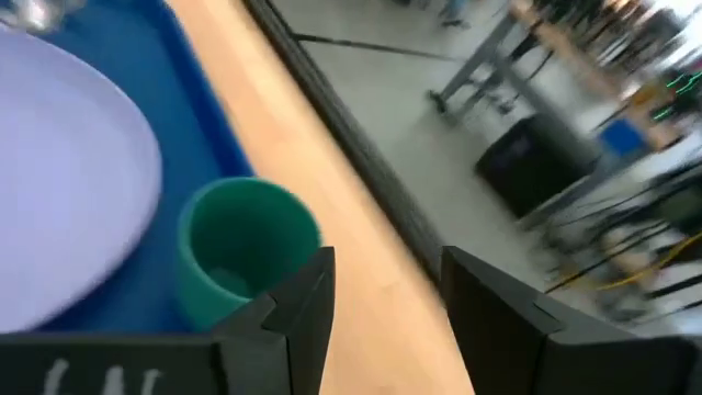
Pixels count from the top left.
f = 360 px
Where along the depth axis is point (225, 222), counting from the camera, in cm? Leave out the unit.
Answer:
22.6
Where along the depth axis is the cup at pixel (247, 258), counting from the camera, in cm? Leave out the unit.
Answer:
25.3
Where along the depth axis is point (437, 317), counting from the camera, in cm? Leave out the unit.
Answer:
35.4
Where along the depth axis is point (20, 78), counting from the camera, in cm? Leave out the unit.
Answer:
25.8
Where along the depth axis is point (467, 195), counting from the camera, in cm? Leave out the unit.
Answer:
218.4
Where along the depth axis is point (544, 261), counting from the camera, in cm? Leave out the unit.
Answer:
219.3
